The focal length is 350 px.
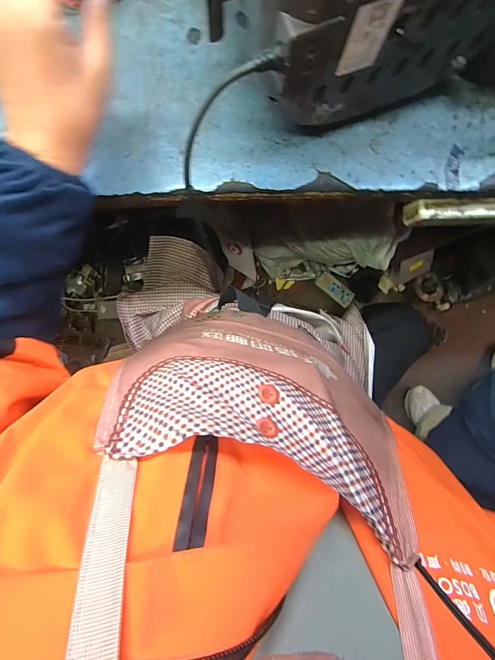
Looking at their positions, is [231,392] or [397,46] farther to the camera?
[397,46]

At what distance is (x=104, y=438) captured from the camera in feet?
0.726

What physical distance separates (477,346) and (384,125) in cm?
116.1

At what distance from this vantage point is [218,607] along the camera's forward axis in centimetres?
15.0

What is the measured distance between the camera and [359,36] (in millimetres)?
280

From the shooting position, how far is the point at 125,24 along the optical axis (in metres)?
0.415

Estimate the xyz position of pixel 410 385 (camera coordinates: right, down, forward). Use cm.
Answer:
(60.0, 20.3, 127.5)

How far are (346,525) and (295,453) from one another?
2.20 inches

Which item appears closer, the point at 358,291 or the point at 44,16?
the point at 44,16

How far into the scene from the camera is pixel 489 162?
44.0 centimetres

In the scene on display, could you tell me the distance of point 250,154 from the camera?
1.366 feet

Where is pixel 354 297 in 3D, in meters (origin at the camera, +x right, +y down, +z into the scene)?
(0.392, -0.117, 1.261)

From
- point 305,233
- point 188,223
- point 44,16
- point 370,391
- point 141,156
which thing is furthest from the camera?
point 188,223

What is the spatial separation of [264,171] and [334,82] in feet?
0.379

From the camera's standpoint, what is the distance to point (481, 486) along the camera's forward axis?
32.4 cm

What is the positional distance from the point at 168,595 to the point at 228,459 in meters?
0.084

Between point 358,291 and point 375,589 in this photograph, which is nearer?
point 375,589

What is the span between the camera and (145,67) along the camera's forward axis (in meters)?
0.416

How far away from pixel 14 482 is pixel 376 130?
498 millimetres

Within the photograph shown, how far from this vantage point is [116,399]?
256mm

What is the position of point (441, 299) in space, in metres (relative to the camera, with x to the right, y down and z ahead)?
(0.712, -0.113, 1.272)

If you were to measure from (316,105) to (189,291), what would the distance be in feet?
1.302

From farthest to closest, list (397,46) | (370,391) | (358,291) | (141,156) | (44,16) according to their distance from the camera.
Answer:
(358,291)
(370,391)
(141,156)
(397,46)
(44,16)
